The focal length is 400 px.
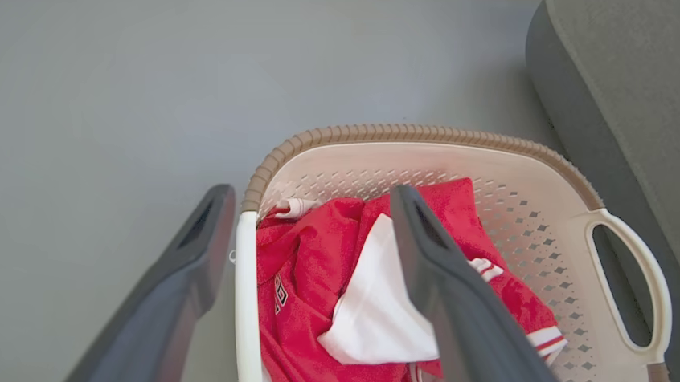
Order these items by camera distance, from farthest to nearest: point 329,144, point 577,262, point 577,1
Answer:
point 577,1
point 577,262
point 329,144

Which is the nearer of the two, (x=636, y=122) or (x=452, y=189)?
(x=452, y=189)

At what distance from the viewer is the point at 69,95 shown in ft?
0.95

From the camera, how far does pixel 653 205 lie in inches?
15.17

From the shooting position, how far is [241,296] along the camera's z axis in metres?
0.16

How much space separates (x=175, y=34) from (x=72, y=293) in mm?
247

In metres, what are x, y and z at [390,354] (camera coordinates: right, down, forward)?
(0.033, 0.108, 0.266)

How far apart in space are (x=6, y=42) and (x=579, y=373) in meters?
0.51

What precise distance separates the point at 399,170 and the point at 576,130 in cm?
27.4

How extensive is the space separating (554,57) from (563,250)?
0.811 feet

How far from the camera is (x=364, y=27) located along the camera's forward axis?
0.47 metres

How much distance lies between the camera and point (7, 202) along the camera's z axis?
9.75 inches

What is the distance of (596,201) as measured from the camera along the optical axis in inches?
11.77

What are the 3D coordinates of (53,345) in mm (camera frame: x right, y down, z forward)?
(-187, 102, 234)

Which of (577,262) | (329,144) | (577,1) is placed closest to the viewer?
(329,144)

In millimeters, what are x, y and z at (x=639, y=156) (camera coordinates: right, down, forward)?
(284, -34, 390)

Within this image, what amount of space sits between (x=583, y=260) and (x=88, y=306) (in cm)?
35.7

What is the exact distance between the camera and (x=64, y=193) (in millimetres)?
267

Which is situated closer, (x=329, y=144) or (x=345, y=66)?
(x=329, y=144)

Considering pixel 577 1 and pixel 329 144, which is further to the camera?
pixel 577 1

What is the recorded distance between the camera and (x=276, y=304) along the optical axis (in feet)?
0.82

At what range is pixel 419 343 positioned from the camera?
0.879 feet

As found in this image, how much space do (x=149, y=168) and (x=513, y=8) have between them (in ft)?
1.99
